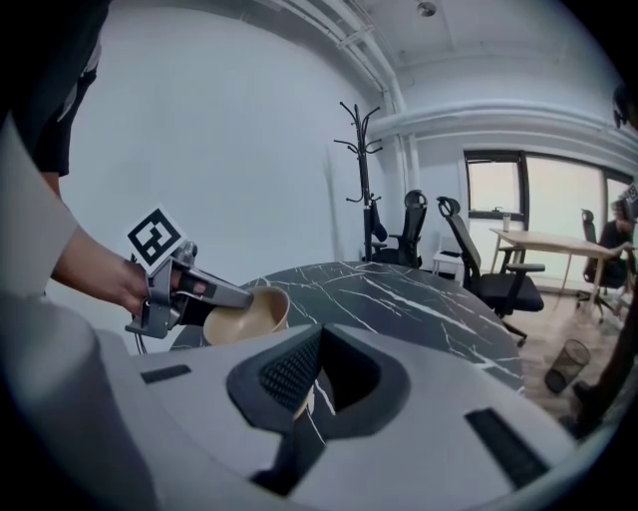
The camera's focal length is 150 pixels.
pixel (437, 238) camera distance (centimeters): 170.5
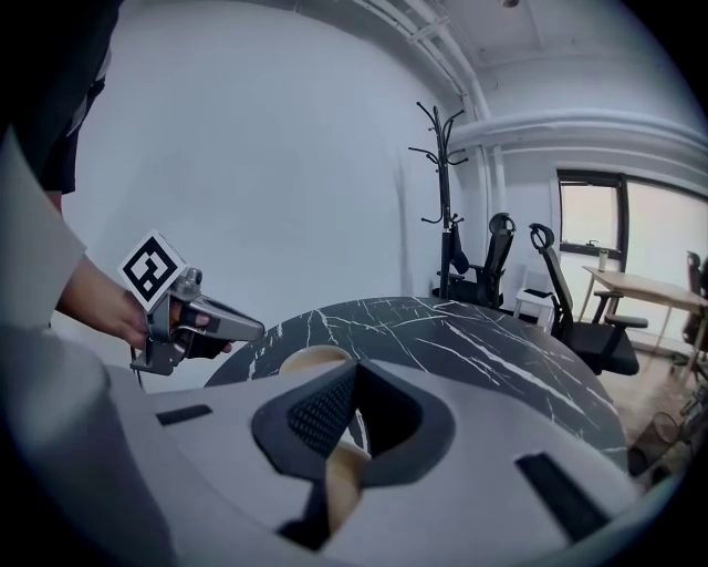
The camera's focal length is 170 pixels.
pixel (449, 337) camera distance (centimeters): 36.5
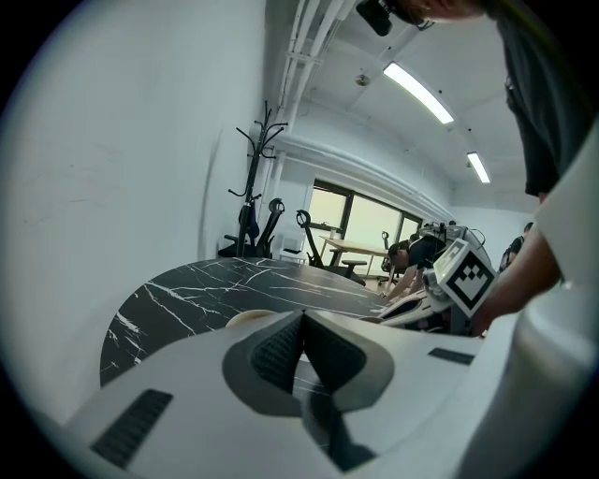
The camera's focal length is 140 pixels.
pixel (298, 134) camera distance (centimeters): 192.7
